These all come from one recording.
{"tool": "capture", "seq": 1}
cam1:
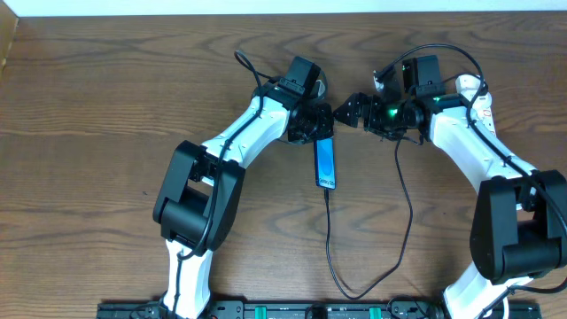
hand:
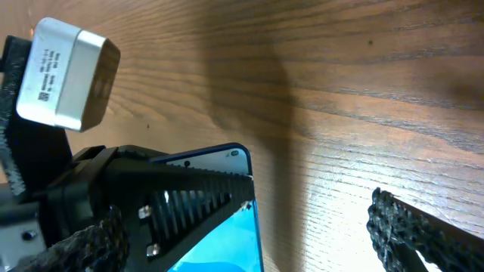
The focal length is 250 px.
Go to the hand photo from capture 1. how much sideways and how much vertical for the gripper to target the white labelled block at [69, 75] Left: 2.8 inches, up: 2.0 inches
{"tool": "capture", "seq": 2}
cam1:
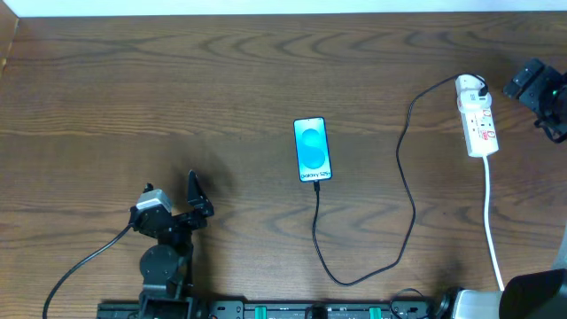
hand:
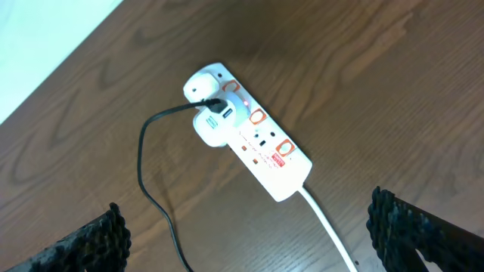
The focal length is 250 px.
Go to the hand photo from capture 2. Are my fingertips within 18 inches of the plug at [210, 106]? Yep
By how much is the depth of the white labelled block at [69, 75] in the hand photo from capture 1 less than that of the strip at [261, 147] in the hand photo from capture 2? 8.5 inches
